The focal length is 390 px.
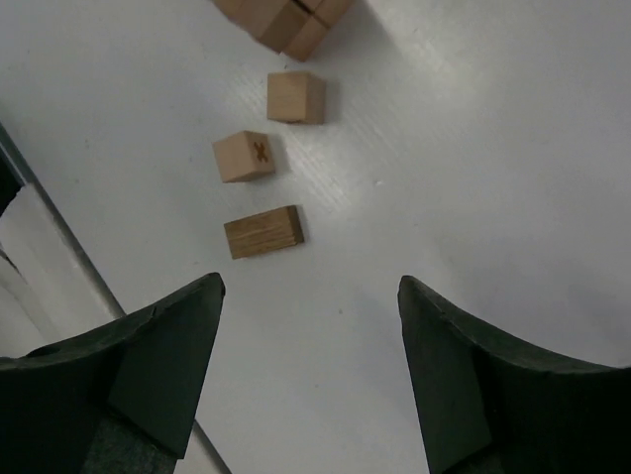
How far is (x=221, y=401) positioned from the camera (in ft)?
1.17

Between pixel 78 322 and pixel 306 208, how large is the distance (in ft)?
0.97

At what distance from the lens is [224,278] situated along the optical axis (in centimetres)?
33.3

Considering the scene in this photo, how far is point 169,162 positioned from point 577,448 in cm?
34.2

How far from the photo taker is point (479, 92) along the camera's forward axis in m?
0.23

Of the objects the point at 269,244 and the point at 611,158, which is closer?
the point at 611,158

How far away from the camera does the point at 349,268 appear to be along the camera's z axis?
0.933ft

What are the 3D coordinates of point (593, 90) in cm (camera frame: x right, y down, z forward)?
(15.4, -8.1, 20.9)

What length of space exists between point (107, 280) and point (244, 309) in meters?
0.16

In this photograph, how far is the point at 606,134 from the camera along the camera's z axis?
21.0cm

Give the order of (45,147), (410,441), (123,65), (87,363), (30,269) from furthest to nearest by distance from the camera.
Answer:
(30,269)
(45,147)
(123,65)
(410,441)
(87,363)

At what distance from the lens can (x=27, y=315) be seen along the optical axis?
1.495ft

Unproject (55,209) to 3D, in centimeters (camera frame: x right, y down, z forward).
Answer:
(-27.6, -2.9, 41.4)

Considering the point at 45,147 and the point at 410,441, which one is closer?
the point at 410,441

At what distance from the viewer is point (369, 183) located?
0.882ft

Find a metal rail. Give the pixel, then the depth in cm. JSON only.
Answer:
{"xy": [80, 255], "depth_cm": 40.3}

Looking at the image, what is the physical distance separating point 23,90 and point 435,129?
41.8 cm

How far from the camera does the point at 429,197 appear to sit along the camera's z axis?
0.25 m
